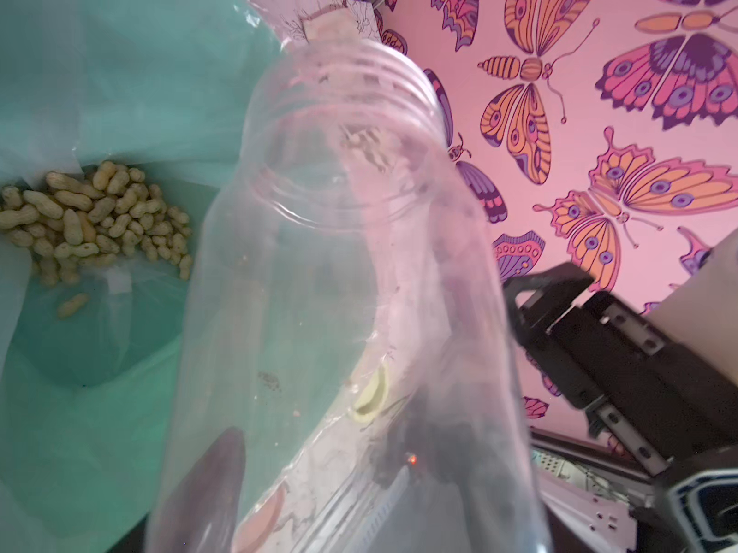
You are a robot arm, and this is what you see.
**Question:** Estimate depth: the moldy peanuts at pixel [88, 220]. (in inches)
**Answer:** 10.3 inches

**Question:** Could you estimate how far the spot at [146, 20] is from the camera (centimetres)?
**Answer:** 13.3 centimetres

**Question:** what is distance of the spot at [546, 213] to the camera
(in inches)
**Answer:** 23.2 inches

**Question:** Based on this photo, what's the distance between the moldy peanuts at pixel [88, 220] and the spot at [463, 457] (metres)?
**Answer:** 0.341 metres

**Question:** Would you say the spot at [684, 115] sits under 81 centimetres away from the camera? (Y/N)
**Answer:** Y

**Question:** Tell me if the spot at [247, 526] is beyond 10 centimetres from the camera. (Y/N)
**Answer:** N

